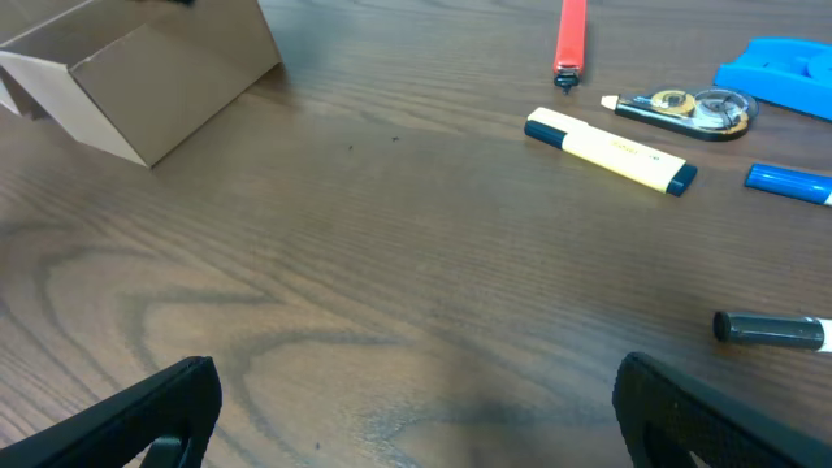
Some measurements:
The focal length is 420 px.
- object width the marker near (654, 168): 23 mm.
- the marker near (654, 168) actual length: 116 mm.
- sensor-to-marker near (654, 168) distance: 265 mm.
